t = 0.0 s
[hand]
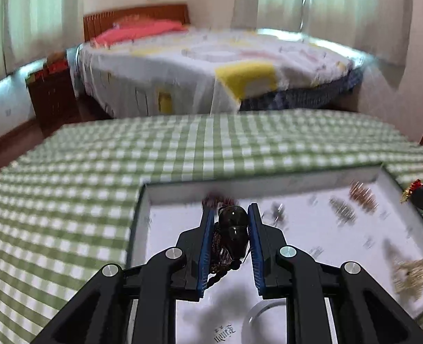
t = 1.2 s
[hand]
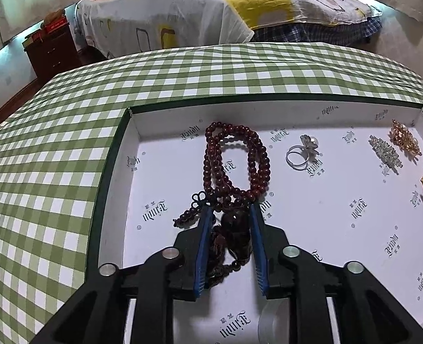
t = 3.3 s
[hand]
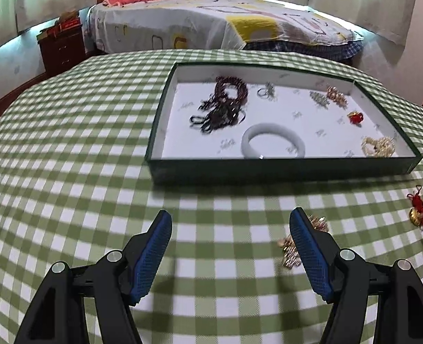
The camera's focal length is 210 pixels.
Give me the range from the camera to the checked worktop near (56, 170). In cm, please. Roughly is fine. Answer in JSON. {"answer_cm": 19}
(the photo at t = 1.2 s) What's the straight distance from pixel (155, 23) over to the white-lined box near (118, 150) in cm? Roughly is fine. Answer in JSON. {"answer_cm": 56}
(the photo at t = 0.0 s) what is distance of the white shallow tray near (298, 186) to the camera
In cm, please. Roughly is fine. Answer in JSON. {"answer_cm": 24}
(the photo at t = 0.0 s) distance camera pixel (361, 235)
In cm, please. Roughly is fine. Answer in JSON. {"answer_cm": 19}
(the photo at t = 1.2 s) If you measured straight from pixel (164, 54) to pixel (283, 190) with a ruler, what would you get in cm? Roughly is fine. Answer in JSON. {"answer_cm": 32}
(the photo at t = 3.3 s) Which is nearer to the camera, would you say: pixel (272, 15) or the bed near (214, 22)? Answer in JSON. {"answer": "bed near (214, 22)"}
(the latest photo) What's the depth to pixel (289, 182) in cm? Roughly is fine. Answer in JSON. {"answer_cm": 19}
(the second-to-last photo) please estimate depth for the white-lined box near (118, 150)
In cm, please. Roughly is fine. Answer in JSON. {"answer_cm": 14}
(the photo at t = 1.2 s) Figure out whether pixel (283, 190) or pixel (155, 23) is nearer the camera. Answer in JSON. {"answer": "pixel (283, 190)"}
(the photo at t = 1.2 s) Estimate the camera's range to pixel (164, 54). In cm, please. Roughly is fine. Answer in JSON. {"answer_cm": 33}
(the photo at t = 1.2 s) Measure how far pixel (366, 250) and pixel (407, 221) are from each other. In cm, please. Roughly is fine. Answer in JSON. {"answer_cm": 5}
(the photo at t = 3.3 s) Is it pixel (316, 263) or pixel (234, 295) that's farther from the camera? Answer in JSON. {"answer": "pixel (234, 295)"}
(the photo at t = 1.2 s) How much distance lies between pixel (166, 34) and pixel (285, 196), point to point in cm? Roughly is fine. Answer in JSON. {"answer_cm": 56}
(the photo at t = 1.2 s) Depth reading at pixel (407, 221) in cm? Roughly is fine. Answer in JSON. {"answer_cm": 11}
